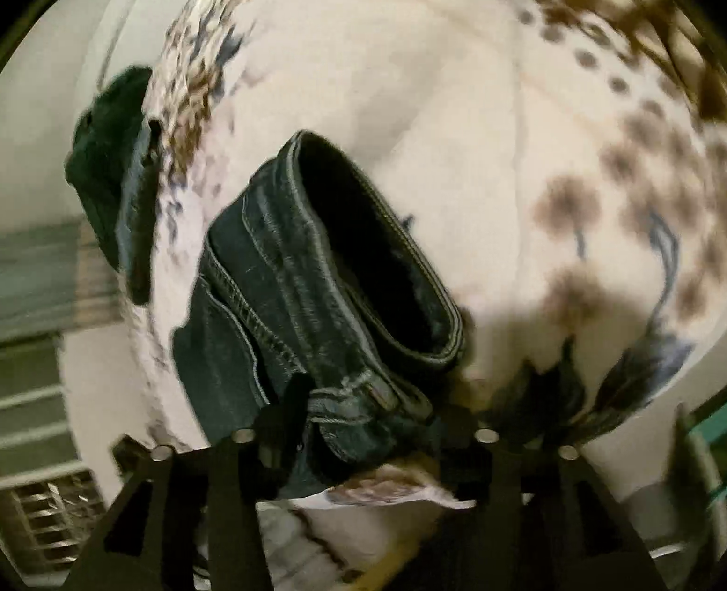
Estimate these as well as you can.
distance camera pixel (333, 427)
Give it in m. around 0.090 metres
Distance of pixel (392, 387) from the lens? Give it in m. around 0.083 metres
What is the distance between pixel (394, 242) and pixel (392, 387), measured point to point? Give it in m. around 0.053 metres
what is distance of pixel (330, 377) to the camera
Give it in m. around 0.093 metres
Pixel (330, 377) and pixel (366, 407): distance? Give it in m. around 0.017 metres
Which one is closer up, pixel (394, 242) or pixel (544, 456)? pixel (544, 456)
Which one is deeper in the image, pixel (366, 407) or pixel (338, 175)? pixel (338, 175)
